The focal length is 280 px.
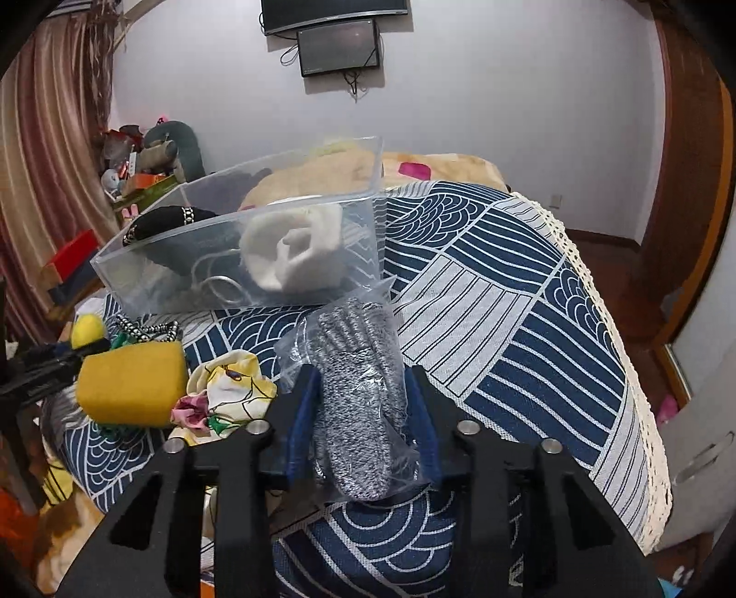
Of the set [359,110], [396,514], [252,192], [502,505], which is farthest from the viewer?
[359,110]

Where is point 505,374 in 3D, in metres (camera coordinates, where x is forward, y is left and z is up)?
(0.119, -0.068, -0.032)

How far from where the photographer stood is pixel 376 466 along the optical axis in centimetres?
9.0

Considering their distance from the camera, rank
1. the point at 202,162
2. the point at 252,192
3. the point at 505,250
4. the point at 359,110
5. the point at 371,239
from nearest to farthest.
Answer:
1. the point at 371,239
2. the point at 505,250
3. the point at 252,192
4. the point at 359,110
5. the point at 202,162

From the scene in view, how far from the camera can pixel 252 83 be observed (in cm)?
113.2

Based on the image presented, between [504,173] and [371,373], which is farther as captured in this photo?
[504,173]

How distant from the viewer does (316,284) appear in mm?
169

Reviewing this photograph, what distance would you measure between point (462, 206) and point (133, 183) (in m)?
1.674

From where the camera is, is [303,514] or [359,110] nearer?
[303,514]

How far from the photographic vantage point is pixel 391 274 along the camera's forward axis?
19.3 cm

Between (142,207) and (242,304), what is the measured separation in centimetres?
158.0

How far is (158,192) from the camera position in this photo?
119.3 cm

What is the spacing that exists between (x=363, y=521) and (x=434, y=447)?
1.99 inches

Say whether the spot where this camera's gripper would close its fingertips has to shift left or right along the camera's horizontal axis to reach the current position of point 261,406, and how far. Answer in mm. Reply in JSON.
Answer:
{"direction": "left", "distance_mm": 39}

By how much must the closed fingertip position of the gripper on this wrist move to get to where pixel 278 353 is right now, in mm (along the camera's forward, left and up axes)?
(21, 46, 11)

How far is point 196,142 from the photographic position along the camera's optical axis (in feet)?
4.284

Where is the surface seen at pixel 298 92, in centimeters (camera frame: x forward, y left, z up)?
(117.4, 32.6, 113.2)

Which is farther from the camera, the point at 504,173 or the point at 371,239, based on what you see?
the point at 504,173

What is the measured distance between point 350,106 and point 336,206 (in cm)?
146.7

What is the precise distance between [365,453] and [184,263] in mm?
165

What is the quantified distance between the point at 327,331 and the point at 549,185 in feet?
5.917

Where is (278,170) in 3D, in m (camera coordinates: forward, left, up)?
(0.274, 0.089, 0.145)

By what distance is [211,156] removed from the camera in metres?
1.429

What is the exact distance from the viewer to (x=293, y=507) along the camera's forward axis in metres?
0.089

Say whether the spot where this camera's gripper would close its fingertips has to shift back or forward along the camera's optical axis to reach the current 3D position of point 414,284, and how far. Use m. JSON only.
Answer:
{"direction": "forward", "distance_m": 0.047}

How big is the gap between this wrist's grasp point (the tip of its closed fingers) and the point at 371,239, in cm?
7.2

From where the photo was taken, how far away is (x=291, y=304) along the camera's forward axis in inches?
7.25
